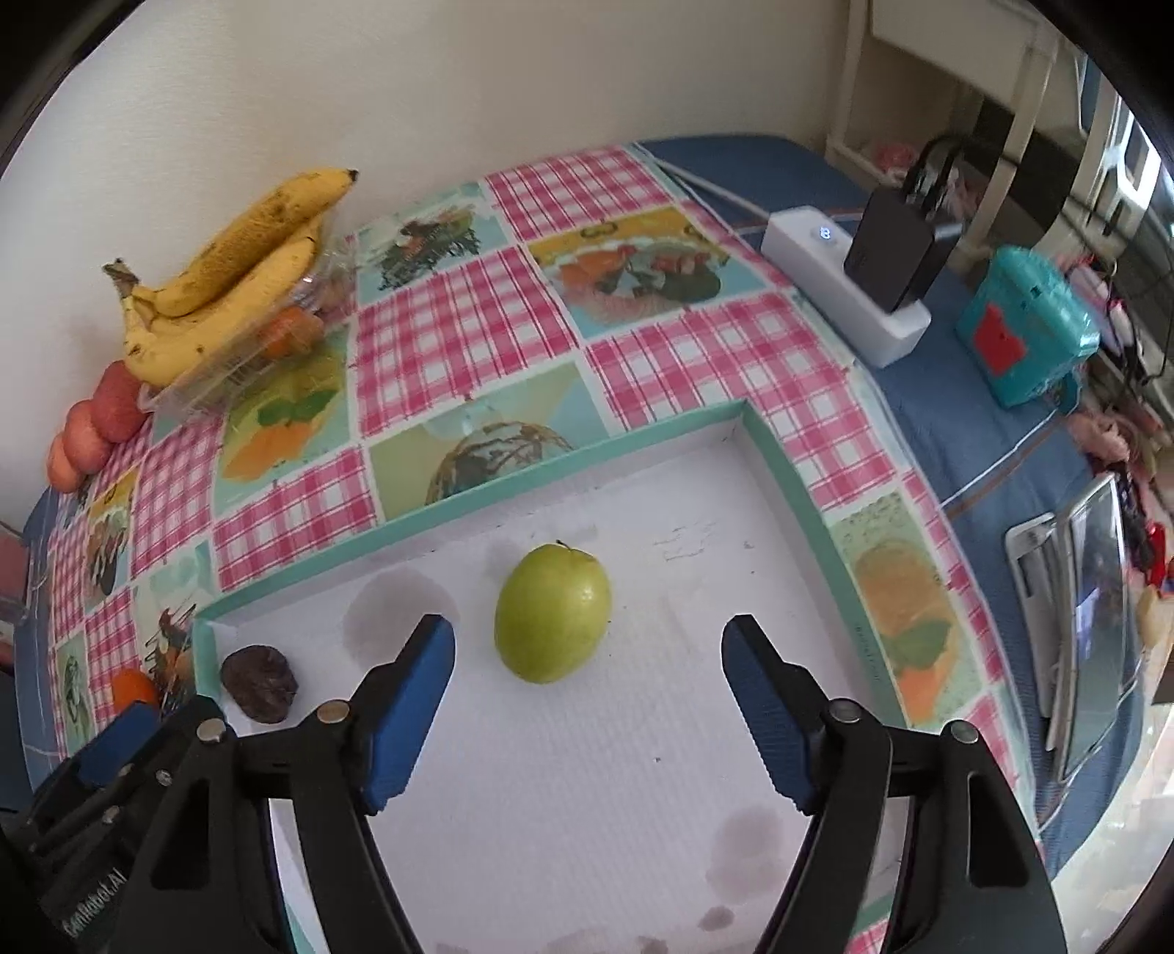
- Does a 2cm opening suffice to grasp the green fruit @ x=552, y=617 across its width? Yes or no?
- No
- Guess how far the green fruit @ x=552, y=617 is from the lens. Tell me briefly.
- Looks like 14.9cm.
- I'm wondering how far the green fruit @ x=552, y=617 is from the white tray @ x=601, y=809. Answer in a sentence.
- I get 8.4cm.
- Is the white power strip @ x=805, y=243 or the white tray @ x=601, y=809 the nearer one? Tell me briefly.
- Closer: the white tray
